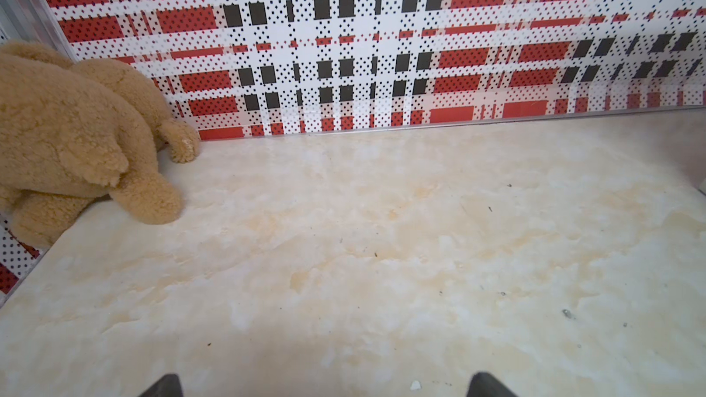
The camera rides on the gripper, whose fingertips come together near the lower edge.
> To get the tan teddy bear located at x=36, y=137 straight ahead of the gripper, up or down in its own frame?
Move up.
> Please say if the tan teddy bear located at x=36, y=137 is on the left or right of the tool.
Confirmed: left.
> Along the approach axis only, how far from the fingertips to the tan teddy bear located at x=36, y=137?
0.165 m ahead.
